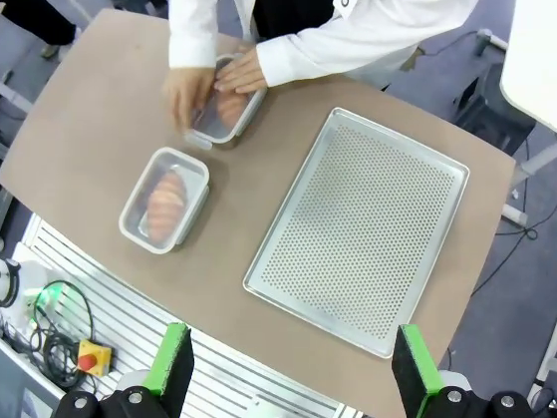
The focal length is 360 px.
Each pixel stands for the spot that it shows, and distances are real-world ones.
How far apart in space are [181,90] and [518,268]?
158.3cm

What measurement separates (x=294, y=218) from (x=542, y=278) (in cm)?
144.4

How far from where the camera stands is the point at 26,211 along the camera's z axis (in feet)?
5.946

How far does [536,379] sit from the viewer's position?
1273 mm

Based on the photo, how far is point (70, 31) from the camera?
1.910 meters

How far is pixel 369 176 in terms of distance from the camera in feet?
2.249

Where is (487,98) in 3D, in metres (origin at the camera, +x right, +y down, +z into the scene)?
(0.793, -0.435, 1.179)

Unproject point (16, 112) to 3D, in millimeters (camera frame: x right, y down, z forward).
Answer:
(-1854, -705, 2014)

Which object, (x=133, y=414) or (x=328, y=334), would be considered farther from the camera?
(x=328, y=334)

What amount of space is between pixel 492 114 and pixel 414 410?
4.628 ft

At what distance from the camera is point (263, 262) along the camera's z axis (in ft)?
2.204

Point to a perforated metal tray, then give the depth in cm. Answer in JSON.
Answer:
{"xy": [359, 225], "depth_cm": 66.6}

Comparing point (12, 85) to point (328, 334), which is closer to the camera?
point (328, 334)

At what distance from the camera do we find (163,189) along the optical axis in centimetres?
69.4

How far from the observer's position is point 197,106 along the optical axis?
0.701 metres

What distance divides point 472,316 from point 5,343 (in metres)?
1.770

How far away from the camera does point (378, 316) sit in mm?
623

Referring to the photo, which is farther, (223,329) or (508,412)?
(223,329)
